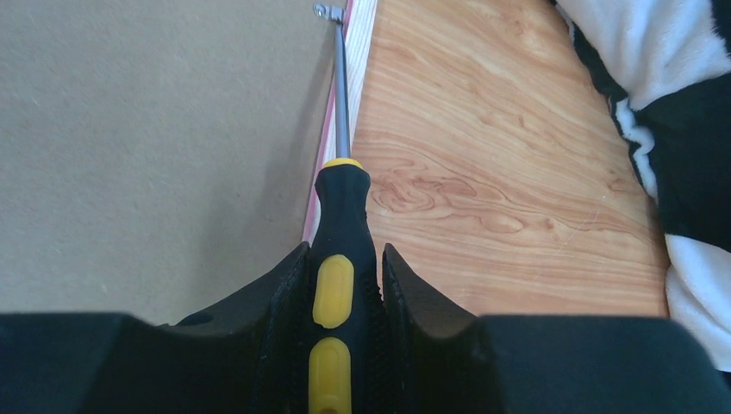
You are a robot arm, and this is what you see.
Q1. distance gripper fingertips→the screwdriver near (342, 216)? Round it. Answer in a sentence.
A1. The straight-line distance between the gripper tips and the screwdriver near (342, 216) is 1 inch.

